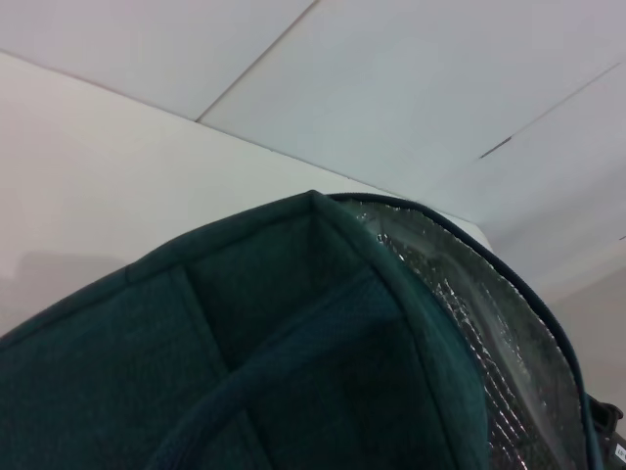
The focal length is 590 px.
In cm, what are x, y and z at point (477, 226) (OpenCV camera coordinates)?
(27.5, -1.8, 96.1)

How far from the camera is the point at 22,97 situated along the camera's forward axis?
38.5 cm

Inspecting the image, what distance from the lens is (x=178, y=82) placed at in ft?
1.508

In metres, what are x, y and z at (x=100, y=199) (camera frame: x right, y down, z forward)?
(-0.134, -0.025, 0.389)

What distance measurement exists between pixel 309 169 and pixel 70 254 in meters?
0.322

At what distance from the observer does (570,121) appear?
73.1 centimetres

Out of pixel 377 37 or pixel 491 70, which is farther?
pixel 491 70

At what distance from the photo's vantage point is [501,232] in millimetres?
1027

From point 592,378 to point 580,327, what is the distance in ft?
0.460

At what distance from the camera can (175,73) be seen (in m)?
0.451

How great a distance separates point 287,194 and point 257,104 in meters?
0.098

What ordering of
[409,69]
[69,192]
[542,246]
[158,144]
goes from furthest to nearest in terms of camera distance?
[542,246] > [409,69] > [158,144] > [69,192]

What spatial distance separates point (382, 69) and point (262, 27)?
131 millimetres

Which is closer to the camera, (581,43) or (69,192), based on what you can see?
(69,192)

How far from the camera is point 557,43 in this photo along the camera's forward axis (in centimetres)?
57.6

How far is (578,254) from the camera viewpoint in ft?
4.313

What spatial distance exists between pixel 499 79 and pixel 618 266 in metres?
1.161

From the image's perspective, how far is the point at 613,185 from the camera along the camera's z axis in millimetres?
988

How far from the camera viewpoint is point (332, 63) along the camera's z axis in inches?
19.52

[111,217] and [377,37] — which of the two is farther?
[377,37]

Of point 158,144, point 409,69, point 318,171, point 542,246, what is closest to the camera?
point 158,144

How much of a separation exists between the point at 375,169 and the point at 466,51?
7.14 inches

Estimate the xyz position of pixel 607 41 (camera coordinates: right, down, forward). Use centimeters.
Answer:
(30.1, -19.7, 60.1)
